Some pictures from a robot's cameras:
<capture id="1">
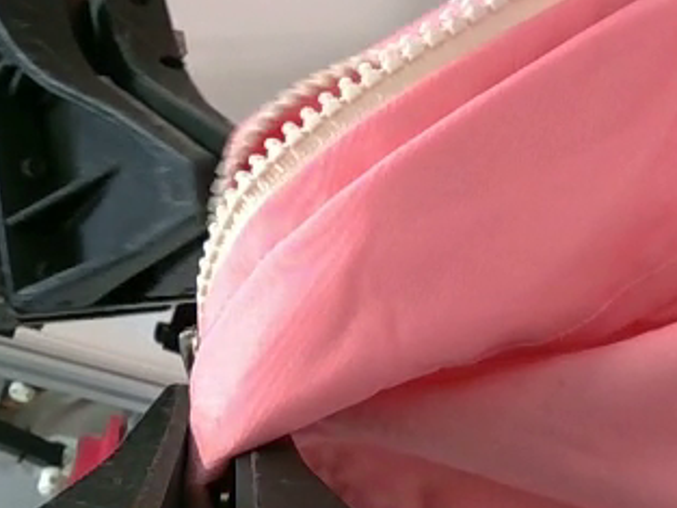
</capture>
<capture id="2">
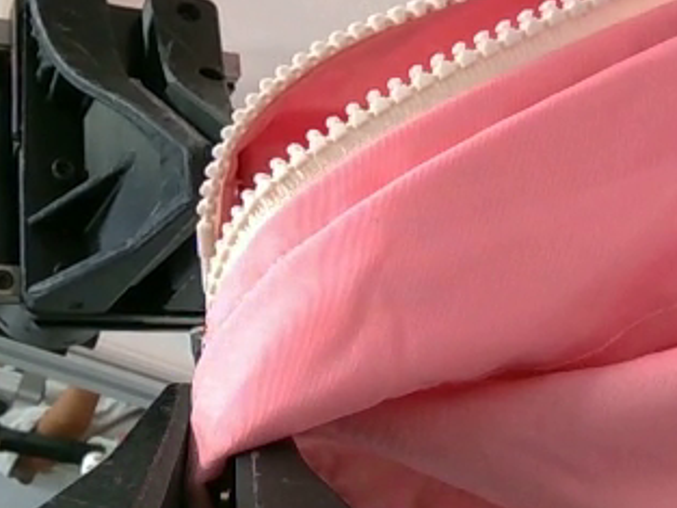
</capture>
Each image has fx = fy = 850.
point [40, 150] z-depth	228 mm
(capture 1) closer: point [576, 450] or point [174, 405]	Point [174, 405]
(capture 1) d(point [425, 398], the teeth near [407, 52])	59 mm
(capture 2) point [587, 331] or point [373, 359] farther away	Point [587, 331]
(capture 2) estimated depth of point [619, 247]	146 mm
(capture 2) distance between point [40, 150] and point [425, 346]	140 mm
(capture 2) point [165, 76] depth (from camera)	222 mm
